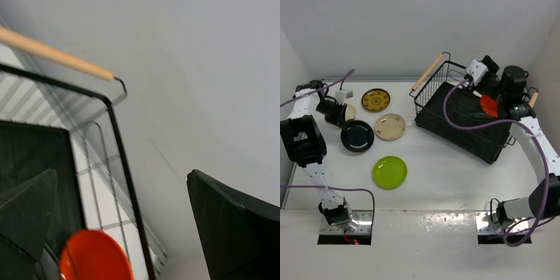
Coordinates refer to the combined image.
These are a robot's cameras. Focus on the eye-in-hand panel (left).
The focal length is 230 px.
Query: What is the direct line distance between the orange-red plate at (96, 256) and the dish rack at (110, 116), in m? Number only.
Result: 0.251
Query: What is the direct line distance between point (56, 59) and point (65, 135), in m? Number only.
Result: 0.236
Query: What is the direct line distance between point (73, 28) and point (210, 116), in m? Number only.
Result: 0.379
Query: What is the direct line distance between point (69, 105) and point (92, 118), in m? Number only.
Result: 0.078
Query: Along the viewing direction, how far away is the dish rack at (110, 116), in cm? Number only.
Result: 43.4
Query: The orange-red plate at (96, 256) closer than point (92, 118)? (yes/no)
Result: Yes
